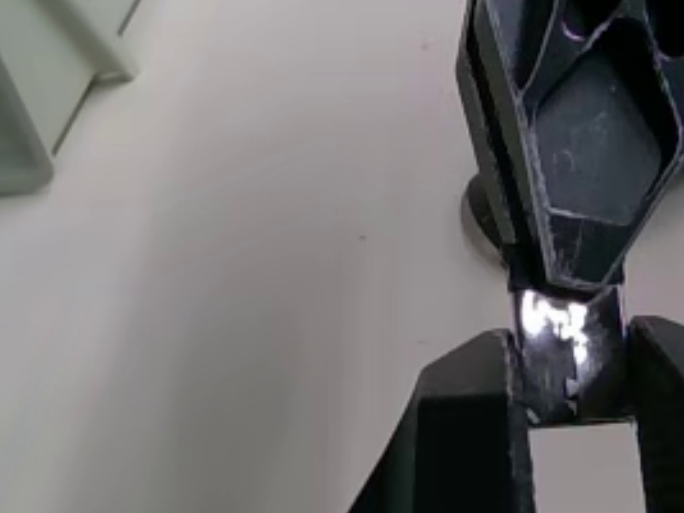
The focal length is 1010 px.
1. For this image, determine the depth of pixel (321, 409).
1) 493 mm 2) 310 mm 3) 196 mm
2) 310 mm
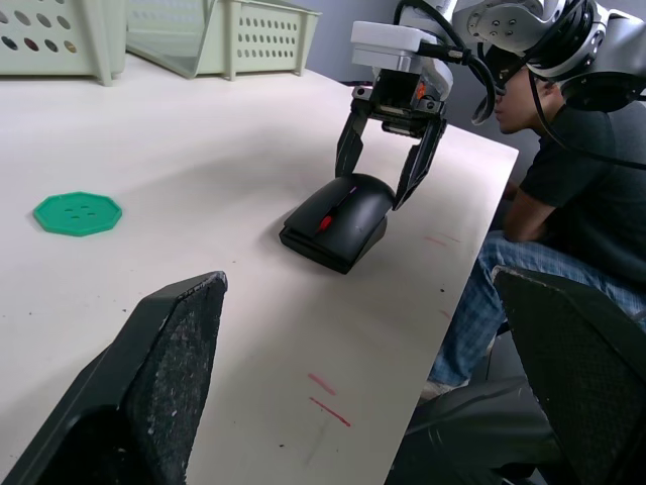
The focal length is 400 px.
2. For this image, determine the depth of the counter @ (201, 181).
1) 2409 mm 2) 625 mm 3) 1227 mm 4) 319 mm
4) 319 mm
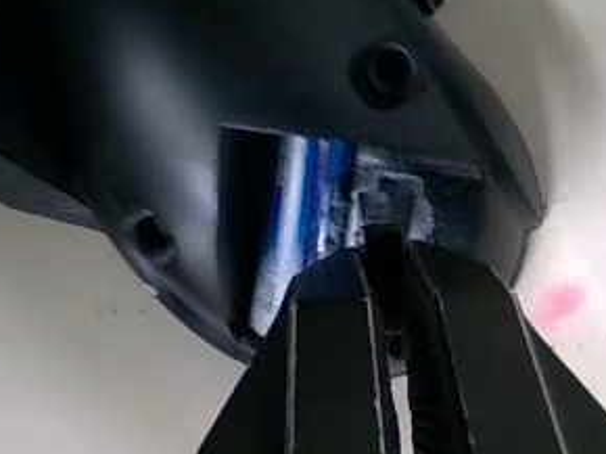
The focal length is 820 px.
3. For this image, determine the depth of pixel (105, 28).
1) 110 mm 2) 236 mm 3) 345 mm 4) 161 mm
1) 110 mm
